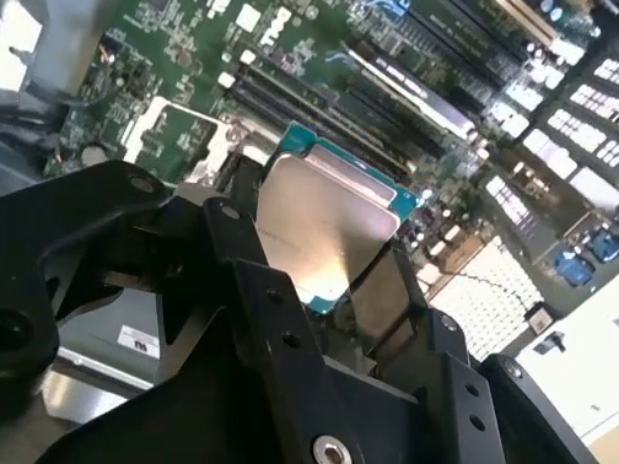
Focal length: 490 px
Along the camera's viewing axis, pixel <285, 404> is 6.5 cm out.
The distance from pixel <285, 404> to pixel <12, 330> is 3.7 cm.
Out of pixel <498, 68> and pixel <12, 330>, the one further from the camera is pixel <498, 68>.
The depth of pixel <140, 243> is 10.0 cm.
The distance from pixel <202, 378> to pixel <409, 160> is 31.2 cm.
